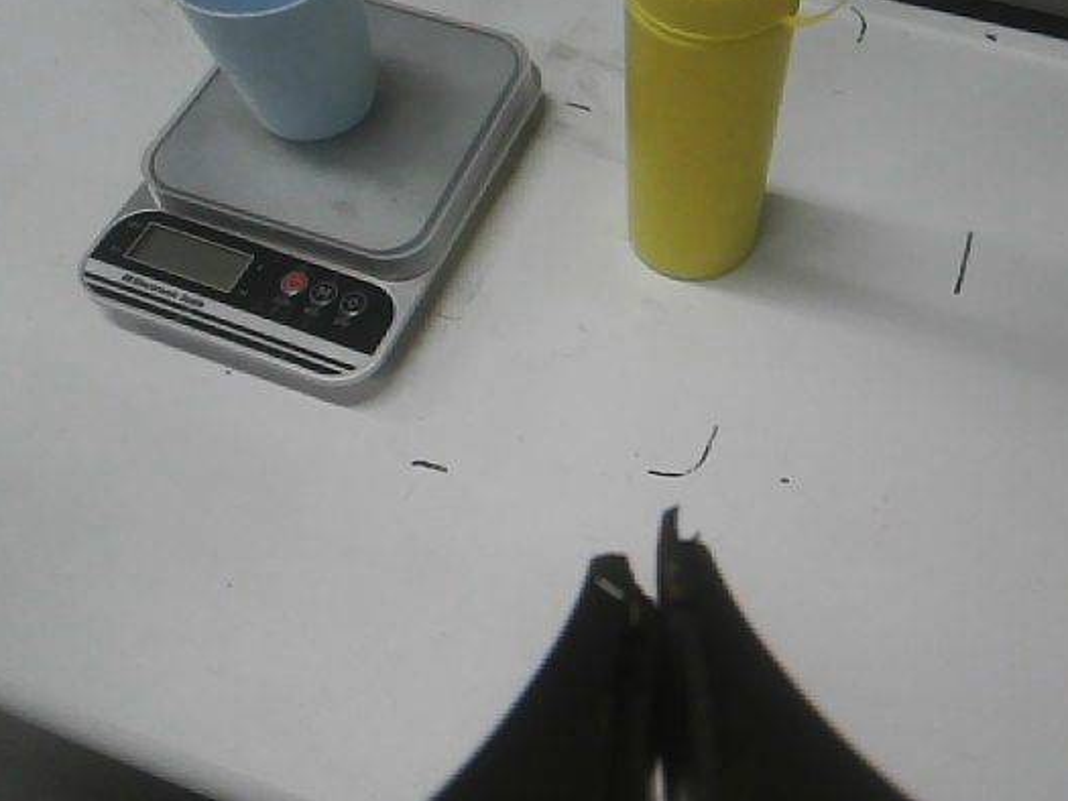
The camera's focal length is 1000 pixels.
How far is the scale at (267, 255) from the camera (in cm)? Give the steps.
Real size ≈ 14.7 cm
Edges: (184, 106), (452, 257)
Apparent size = √((452 - 184)² + (257 - 106)²) = 308 px
Depth = focal length × real size / apparent size = 1000 × 14.7 / 308 = 47.7 cm
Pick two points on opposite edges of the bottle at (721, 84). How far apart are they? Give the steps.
Real size ≈ 5.8 cm
Edges: (627, 84), (782, 84)
Apparent size = 782 - 627 = 155 px
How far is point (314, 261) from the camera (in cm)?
44.5
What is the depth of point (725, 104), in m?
0.37
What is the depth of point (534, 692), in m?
0.08
